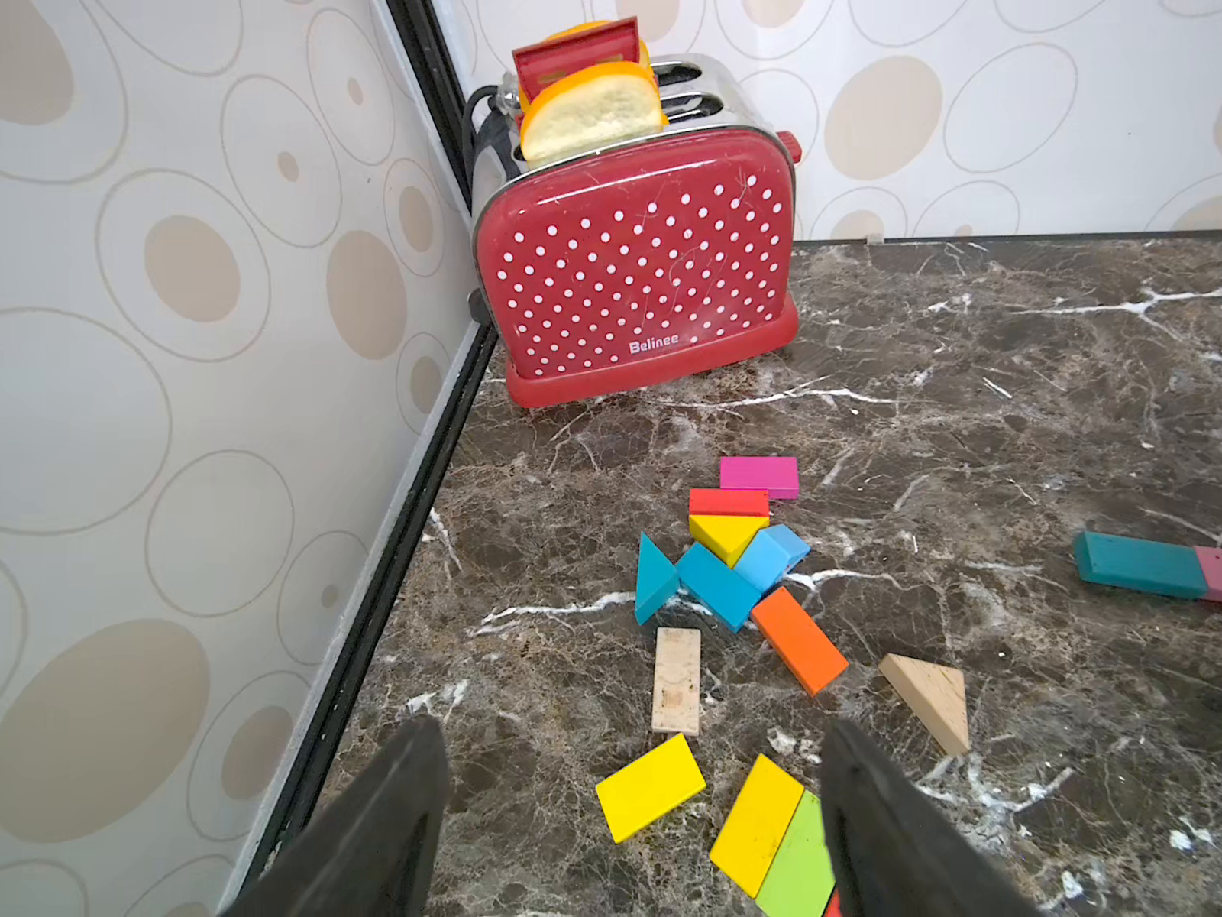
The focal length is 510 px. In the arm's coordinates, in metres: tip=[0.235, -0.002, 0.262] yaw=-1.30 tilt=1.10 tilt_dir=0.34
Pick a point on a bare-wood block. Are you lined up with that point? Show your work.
Bare-wood block: pixel (675, 666)
Spot straight below the gripper: (682, 820)
Error right in the image ≈ 0.000 m
Error up in the image ≈ 0.079 m
Image right, in the arm's axes = (cos(yaw), sin(yaw)) = (cos(-1.30), sin(-1.30)) = (0.267, -0.964)
Image up, in the arm's axes = (-sin(yaw), cos(yaw)) = (0.964, 0.267)
Move = error right × image right + error up × image up = 0.000 × (0.267, -0.964) + 0.079 × (0.964, 0.267) = (0.076, 0.021) m
New position = tip + move = (0.235, -0.002) + (0.076, 0.021) = (0.311, 0.019) m
Length of the move = √(0.076² + 0.021²) = 0.079 m
Lined up (within 0.02 m)? 0.079 ≥ 0.02, so no
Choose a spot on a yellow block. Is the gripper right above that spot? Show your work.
Yellow block: pixel (660, 781)
Spot straight below the gripper: (682, 820)
Error right in the image ≈ -0.012 m
Error up in the image ≈ 0.018 m
Image right, in the arm's axes = (cos(yaw), sin(yaw)) = (cos(-1.30), sin(-1.30)) = (0.267, -0.964)
Image up, in the arm's axes = (-sin(yaw), cos(yaw)) = (0.964, 0.267)
Move = error right × image right + error up × image up = -0.012 × (0.267, -0.964) + 0.018 × (0.964, 0.267) = (0.014, 0.016) m
New position = tip + move = (0.235, -0.002) + (0.014, 0.016) = (0.249, 0.014) m
Length of the move = √(0.014² + 0.016²) = 0.021 m
Lined up (within 0.02 m)? 0.021 ≥ 0.02, so no
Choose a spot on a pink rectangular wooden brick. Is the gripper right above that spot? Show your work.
Pink rectangular wooden brick: pixel (747, 472)
Spot straight below the gripper: (682, 820)
Error right in the image ≈ 0.065 m
Error up in the image ≈ 0.214 m
Image right, in the arm's axes = (cos(yaw), sin(yaw)) = (cos(-1.30), sin(-1.30)) = (0.267, -0.964)
Image up, in the arm's axes = (-sin(yaw), cos(yaw)) = (0.964, 0.267)
Move = error right × image right + error up × image up = 0.065 × (0.267, -0.964) + 0.214 × (0.964, 0.267) = (0.224, -0.006) m
New position = tip + move = (0.235, -0.002) + (0.224, -0.006) = (0.459, -0.008) m
Length of the move = √(0.224² + (-0.006)²) = 0.224 m
Lined up (within 0.02 m)? 0.224 ≥ 0.02, so no
